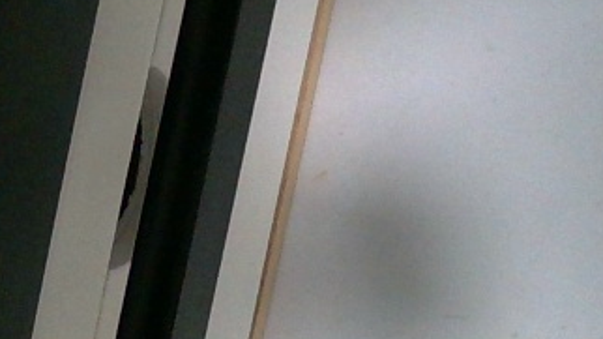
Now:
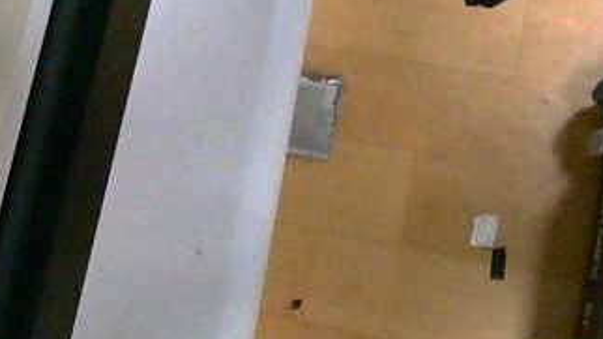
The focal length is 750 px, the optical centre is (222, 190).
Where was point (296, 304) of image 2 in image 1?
hidden
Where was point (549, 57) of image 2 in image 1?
out of view
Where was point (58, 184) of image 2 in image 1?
moved
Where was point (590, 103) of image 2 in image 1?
out of view
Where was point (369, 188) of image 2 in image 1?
out of view
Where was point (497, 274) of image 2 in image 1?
out of view
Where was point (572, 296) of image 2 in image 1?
out of view
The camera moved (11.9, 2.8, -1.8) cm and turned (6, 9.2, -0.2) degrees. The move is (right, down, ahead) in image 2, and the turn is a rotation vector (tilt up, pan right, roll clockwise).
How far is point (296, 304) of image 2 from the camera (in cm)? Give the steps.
Same point in image 1: hidden, so can't triangulate
Estimated depth ~ 96.0 cm
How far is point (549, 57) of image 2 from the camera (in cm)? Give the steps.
Same point in image 1: out of view, so can't triangulate
Estimated depth ~ 94.7 cm
